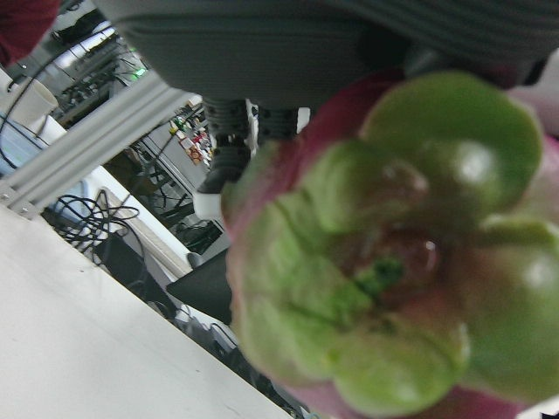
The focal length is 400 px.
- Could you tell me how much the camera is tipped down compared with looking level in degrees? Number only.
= 1
